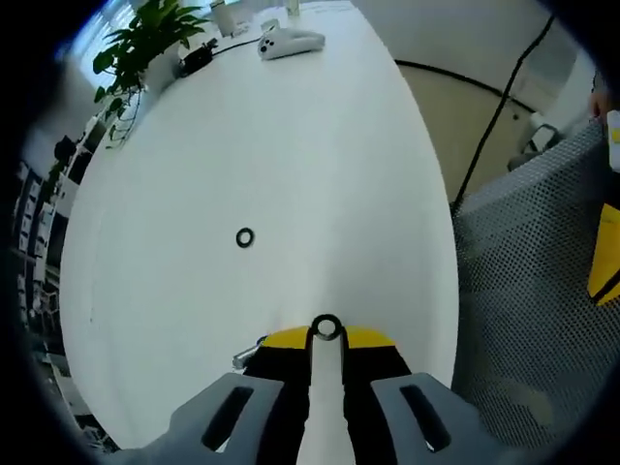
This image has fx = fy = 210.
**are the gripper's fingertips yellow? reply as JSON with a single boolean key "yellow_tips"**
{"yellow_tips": true}

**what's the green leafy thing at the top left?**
It's a potted plant with trailing leaves.

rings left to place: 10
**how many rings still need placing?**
There are 10 rings left to place.

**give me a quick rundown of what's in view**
A gripper with yellow-tipped fingers is over a white table, with a small dark ring between the fingertips and another ring lying further up the table. A leafy plant and a white game controller are at the far end. There's a grey mesh surface on the right and some cluttered shelving on the left.

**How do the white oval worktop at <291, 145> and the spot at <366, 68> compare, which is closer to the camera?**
the white oval worktop at <291, 145>

